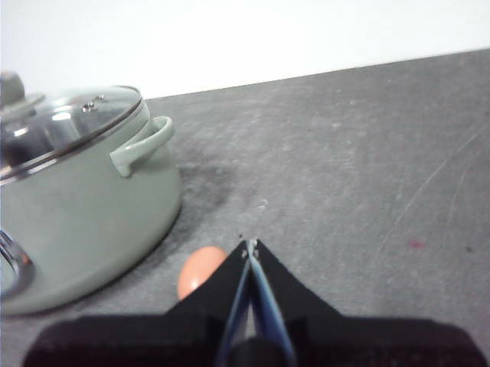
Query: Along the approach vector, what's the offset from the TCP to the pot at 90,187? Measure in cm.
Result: That'd be 14.5 cm.
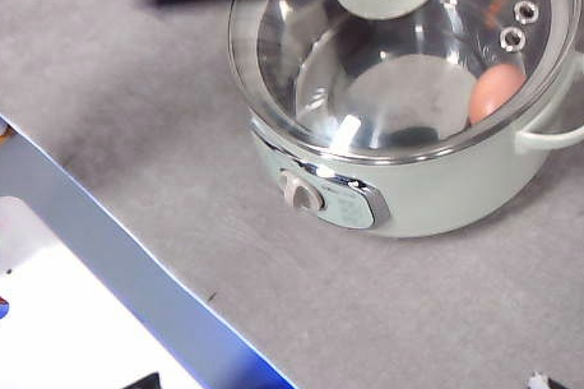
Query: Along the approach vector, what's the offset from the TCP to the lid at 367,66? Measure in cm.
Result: That'd be 43.5 cm.
